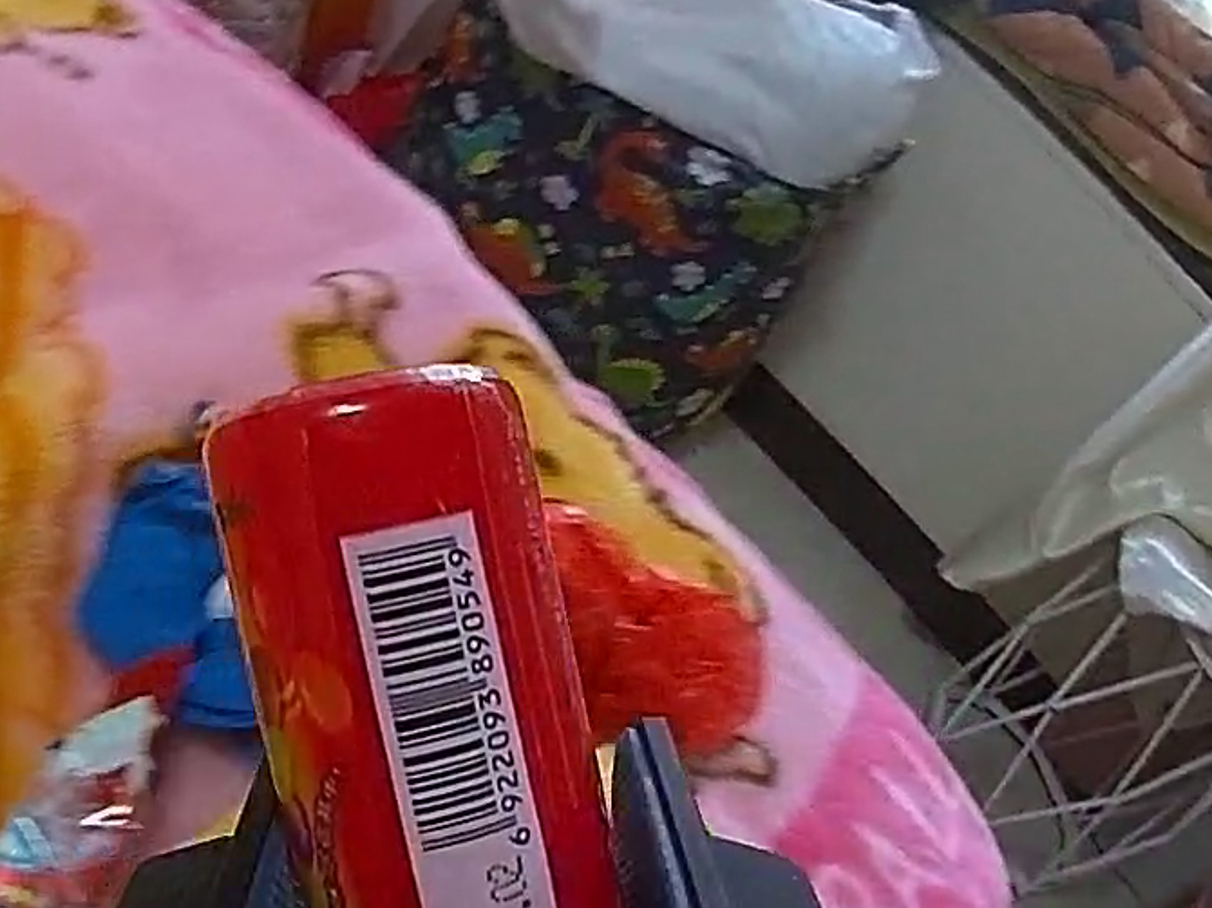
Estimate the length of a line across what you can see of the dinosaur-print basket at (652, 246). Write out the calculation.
True span: about 48.8 cm
Edges: (407, 127), (784, 307)
Span in pixels = sqrt((784 - 407)^2 + (307 - 127)^2) = 418 px
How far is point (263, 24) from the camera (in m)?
1.30
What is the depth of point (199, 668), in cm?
23.7
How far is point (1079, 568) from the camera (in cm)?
125.9
